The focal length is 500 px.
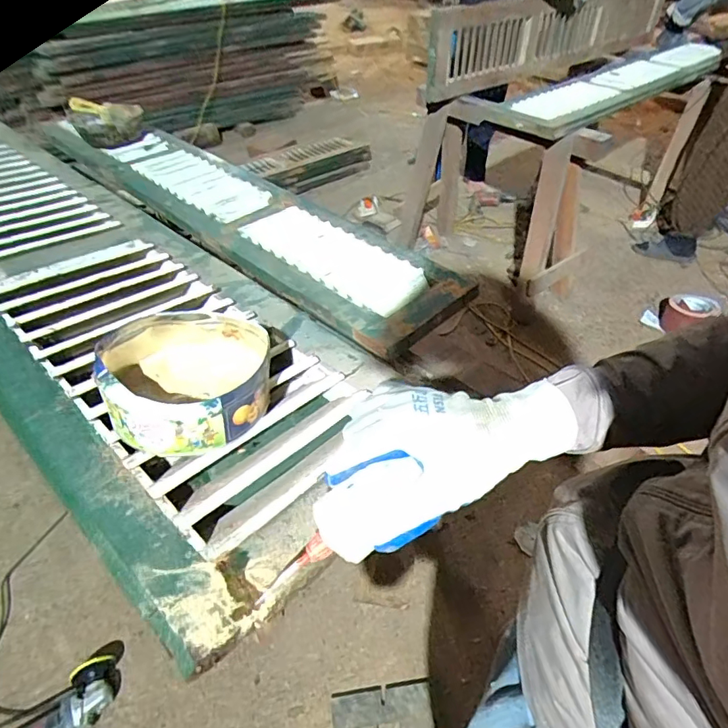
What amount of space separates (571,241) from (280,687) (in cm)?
175.7

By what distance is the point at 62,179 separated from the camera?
895mm

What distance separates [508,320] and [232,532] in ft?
5.75

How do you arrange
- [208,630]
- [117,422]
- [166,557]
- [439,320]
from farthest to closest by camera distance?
[439,320] > [117,422] > [166,557] > [208,630]

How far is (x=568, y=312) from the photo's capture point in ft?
6.63

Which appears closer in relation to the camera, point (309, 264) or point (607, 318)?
point (309, 264)

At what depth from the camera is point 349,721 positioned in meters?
1.03

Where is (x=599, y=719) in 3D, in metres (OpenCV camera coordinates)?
(0.145, 0.218, 0.306)

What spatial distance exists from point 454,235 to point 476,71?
72.8 cm

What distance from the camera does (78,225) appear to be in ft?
2.53

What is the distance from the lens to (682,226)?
2171mm

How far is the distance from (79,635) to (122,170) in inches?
45.84

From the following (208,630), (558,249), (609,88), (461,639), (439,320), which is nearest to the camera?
(208,630)

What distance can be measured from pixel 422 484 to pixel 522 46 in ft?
7.55

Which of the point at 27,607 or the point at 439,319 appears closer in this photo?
the point at 439,319

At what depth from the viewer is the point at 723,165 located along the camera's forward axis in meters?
2.10

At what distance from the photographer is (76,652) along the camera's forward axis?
1141mm

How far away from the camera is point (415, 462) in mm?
343

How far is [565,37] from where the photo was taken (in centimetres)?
221.3

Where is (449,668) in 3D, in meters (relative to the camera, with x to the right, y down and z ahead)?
(0.190, 0.678, 1.111)

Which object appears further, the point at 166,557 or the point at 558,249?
the point at 558,249

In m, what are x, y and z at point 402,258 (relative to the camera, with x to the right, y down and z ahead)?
(0.083, -0.226, 1.070)

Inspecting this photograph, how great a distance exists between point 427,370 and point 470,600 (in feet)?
2.61
